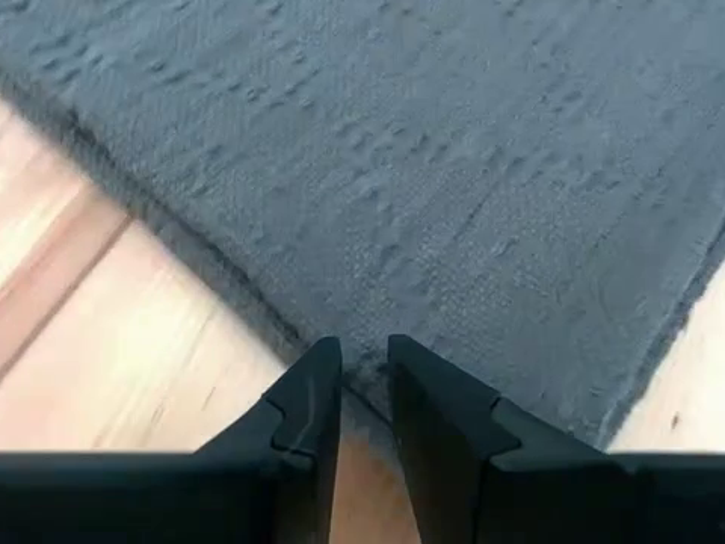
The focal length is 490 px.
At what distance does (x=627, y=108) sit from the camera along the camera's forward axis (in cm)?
15.3

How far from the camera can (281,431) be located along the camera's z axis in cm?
6.2

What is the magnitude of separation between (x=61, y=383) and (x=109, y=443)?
20mm

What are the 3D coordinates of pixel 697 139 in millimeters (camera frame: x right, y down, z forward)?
(98, -39, 151)

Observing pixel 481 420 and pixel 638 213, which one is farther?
pixel 638 213

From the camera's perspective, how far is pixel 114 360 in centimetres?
11.8

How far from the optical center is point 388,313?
0.128 metres

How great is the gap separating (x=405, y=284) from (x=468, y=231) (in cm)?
2.3

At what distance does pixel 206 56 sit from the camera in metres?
0.145

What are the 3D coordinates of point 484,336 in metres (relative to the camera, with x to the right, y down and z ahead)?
(0.031, 0.016, 0.127)

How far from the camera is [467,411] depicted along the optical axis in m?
0.071

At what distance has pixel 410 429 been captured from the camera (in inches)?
3.46

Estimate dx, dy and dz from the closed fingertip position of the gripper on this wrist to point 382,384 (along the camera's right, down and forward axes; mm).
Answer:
(3, 8, 12)

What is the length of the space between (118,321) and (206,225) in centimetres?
3.3

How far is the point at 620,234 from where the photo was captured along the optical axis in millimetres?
139

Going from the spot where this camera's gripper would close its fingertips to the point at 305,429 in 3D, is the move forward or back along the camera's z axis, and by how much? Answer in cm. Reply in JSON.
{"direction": "back", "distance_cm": 4.7}

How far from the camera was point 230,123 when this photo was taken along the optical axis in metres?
0.139

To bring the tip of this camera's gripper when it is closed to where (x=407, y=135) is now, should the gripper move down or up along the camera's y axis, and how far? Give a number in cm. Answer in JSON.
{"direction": "up", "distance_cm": 6.0}

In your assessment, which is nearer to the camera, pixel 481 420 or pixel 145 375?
pixel 481 420

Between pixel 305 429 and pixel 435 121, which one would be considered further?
pixel 435 121

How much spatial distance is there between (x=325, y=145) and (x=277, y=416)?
93 millimetres

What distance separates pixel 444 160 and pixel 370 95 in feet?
0.098

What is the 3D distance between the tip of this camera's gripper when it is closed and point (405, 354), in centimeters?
1.8

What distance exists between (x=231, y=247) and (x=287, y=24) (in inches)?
2.94

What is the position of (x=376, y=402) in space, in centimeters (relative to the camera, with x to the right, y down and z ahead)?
(0.3, 3.2, 12.1)
